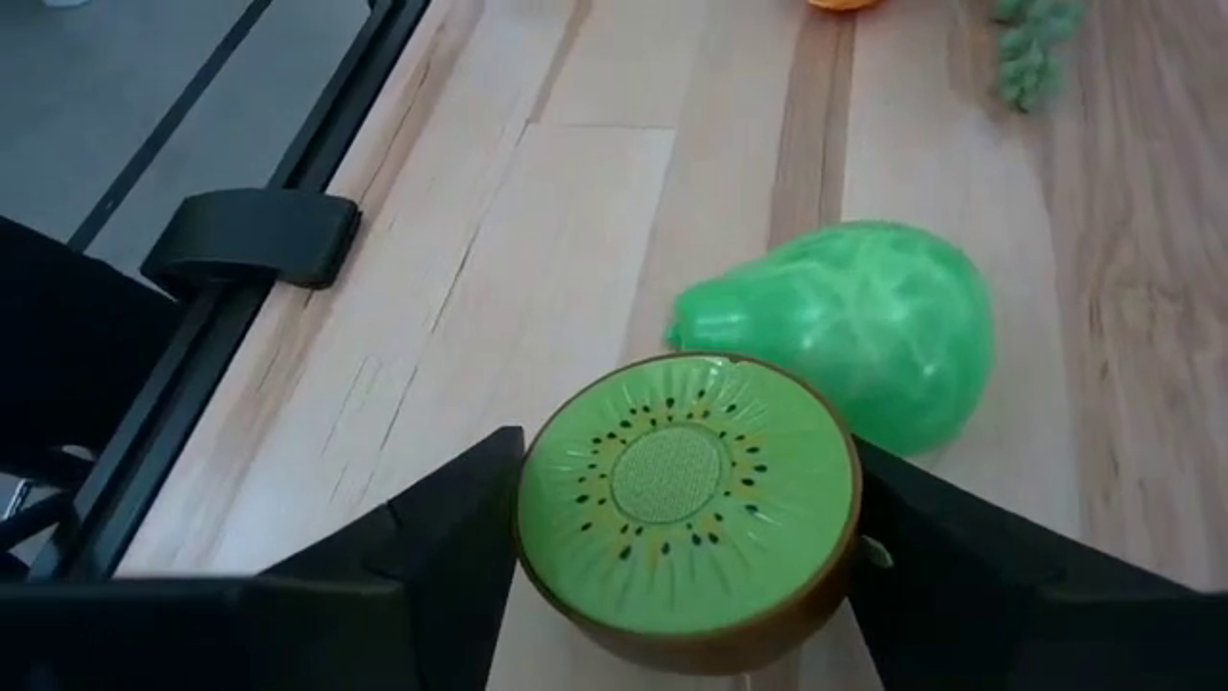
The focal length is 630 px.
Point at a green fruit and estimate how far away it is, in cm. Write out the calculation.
Location: (854, 308)
Opposite edges: (749, 265), (984, 378)
Size in the image = sqrt((984 - 749)**2 + (378 - 265)**2) = 261 px
Actual size ~ 4.6 cm
Depth = focal length * actual size / size in the image = 630 * 4.6 / 261 = 11.1 cm
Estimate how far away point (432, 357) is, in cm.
14.6
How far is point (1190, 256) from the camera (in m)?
0.125
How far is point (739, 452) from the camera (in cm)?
8.6
